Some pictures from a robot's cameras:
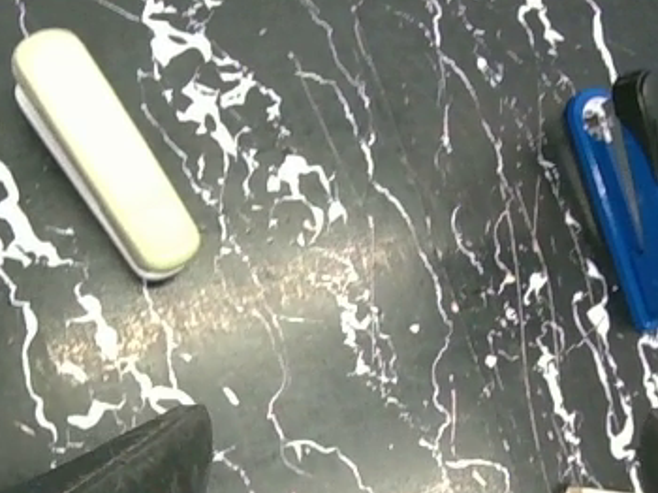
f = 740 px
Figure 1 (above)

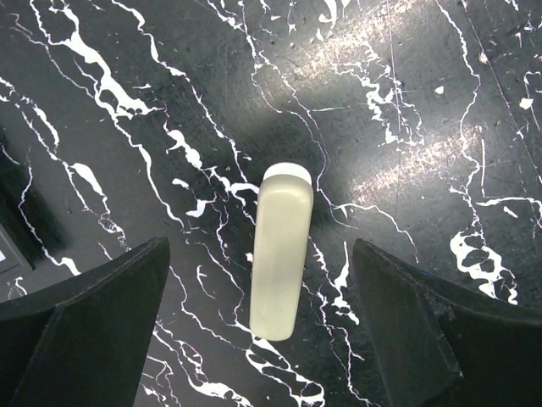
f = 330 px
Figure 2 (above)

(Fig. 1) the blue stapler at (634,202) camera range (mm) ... 437
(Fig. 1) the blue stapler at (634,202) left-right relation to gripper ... right
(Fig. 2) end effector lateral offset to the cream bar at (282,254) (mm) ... right by 11
